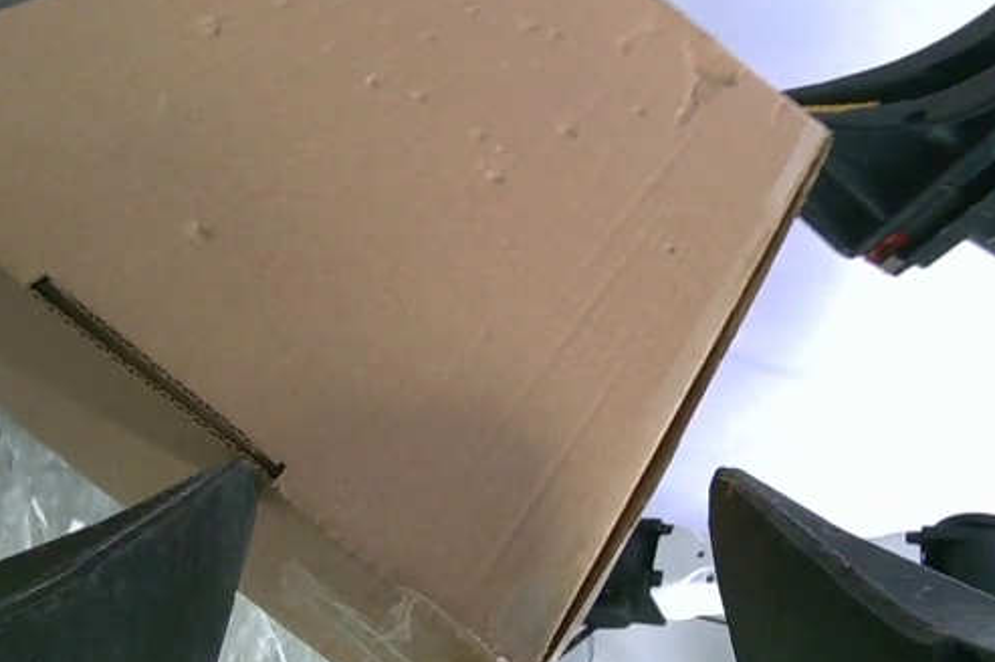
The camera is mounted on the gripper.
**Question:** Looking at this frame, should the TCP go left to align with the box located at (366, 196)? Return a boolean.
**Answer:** True

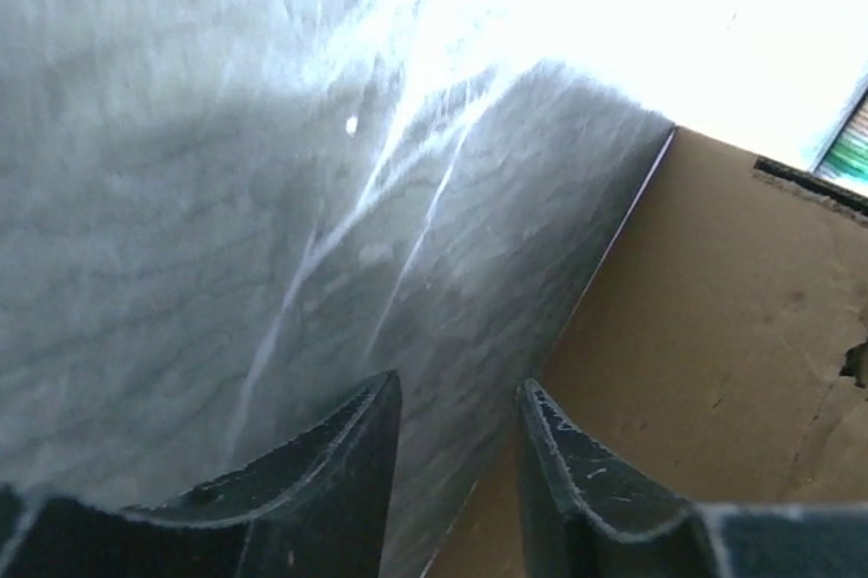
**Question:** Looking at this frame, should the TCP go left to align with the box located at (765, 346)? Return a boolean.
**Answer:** False

